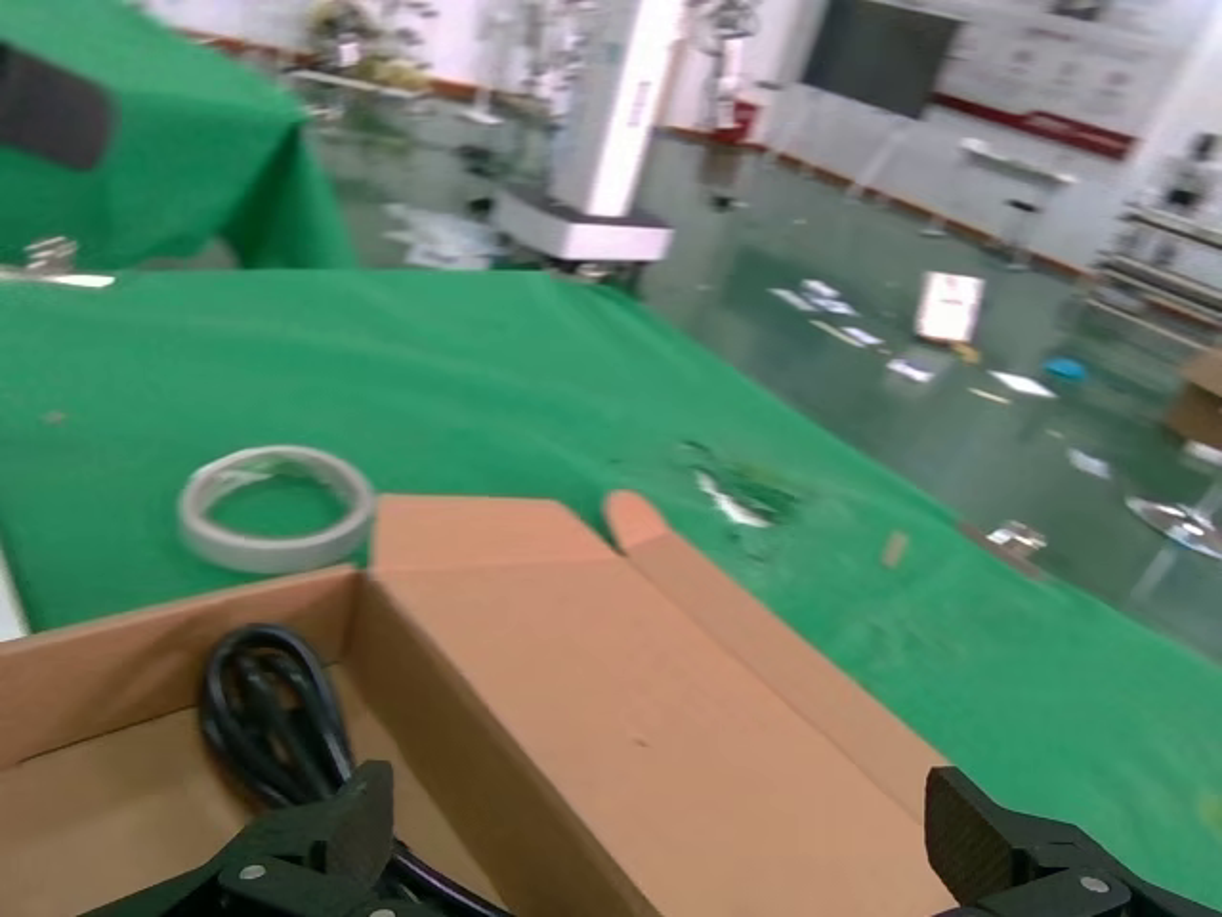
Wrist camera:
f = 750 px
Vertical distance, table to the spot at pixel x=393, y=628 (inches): 1.7
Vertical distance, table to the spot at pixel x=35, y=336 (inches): 0.0
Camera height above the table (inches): 10.7
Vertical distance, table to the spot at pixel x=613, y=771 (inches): 1.7
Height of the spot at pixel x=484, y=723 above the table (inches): 1.9
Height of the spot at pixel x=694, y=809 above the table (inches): 1.5
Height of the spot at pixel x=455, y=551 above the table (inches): 1.6
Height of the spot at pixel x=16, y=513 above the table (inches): 0.0
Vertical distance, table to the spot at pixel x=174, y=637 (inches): 1.8
